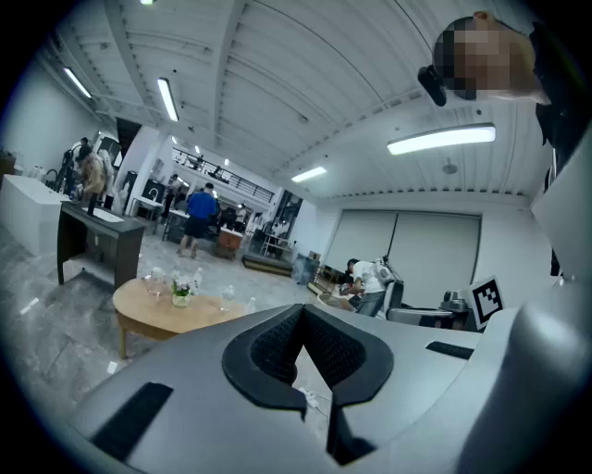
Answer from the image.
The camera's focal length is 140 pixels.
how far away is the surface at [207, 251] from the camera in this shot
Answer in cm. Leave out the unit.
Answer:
336.4
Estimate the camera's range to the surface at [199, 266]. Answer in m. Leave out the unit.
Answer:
2.355
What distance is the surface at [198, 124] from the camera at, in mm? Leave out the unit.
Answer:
2237
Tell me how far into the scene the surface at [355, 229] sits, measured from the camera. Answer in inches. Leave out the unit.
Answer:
142.2
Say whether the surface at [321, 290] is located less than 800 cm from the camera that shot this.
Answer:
yes
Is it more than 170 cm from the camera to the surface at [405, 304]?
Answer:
yes
